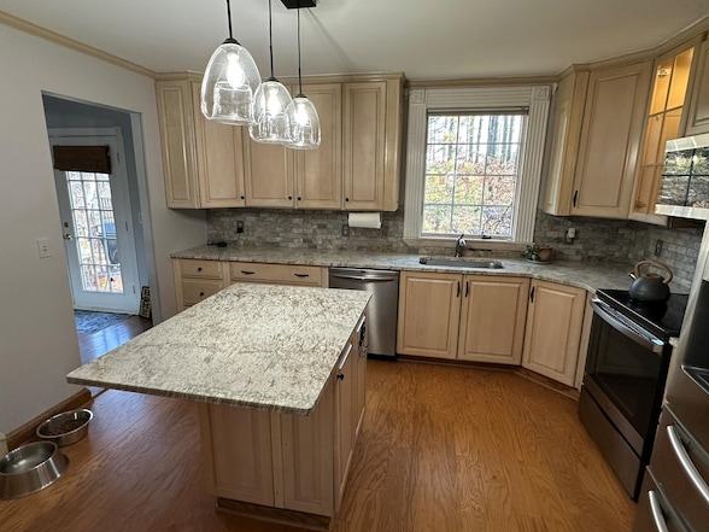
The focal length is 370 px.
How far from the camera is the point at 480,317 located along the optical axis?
9.67 feet

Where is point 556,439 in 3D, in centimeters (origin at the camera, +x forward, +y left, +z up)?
(224, -121, -104)

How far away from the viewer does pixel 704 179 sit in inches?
70.2

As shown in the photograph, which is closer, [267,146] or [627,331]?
[627,331]

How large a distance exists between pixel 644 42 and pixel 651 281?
1.48 meters

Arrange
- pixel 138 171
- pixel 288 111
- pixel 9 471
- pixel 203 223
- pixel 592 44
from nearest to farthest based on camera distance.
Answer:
pixel 288 111
pixel 9 471
pixel 592 44
pixel 138 171
pixel 203 223

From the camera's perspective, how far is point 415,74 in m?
3.00

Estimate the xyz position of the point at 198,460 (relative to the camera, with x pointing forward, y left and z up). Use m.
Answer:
(2.03, 0.86, -1.07)

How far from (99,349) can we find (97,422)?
120cm

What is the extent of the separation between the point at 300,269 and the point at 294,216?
0.73 meters

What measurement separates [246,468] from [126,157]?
137 inches

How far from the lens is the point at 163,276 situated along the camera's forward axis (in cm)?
325

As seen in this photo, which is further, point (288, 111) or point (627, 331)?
point (627, 331)

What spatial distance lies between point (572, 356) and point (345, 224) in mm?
2136

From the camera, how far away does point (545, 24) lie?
2050 mm

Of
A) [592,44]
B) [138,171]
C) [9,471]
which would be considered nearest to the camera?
[9,471]

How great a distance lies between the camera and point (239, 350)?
139 centimetres

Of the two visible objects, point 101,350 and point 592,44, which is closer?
point 592,44

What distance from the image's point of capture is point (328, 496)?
153 cm

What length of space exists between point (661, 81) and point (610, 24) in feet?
1.98

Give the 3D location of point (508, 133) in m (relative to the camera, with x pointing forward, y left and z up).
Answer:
(3.24, -1.33, 1.15)

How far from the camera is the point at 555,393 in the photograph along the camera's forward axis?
2.76 m

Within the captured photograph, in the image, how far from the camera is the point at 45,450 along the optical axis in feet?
6.49
